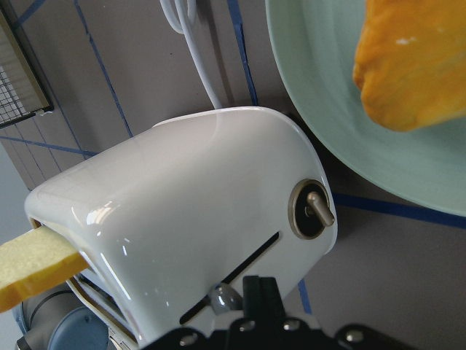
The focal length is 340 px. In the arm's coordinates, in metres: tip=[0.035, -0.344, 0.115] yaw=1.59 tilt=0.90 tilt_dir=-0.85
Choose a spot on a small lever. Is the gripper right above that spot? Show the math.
Small lever: at (219, 296)
Where the gripper would land: (371, 185)
Gap right in the image ~ -0.016 m
Gap up in the image ~ -0.001 m
Image right, in the arm's axes = (cos(yaw), sin(yaw)) = (cos(1.59), sin(1.59)) = (-0.019, 1.000)
Image up, in the arm's axes = (-sin(yaw), cos(yaw)) = (-1.000, -0.019)
Move = gap right * image right + gap up * image up = -0.016 * (-0.019, 1.000) + (-0.001) * (-1.000, -0.019) = (0.001, -0.016) m
New position = tip + move = (0.035, -0.344) + (0.001, -0.016) = (0.036, -0.360) m
Distance to move = sqrt(0.001**2 + (-0.016)**2) = 0.016 m
Lined up (within 0.02 m)? 0.016 < 0.02, so yes
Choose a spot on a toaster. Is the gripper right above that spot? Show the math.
Toaster: at (181, 211)
Where the gripper would land: (371, 185)
Gap right in the image ~ -0.050 m
Gap up in the image ~ 0.028 m, after correcting for the viewing angle (in raw pixels, the point is below the landing spot)
Image right, in the arm's axes = (cos(yaw), sin(yaw)) = (cos(1.59), sin(1.59)) = (-0.019, 1.000)
Image up, in the arm's axes = (-sin(yaw), cos(yaw)) = (-1.000, -0.019)
Move = gap right * image right + gap up * image up = -0.050 * (-0.019, 1.000) + 0.028 * (-1.000, -0.019) = (-0.027, -0.051) m
New position = tip + move = (0.035, -0.344) + (-0.027, -0.051) = (0.008, -0.395) m
Distance to move = sqrt((-0.027)**2 + (-0.051)**2) = 0.058 m
Lined up (within 0.02 m)? 0.058 >= 0.02, so no
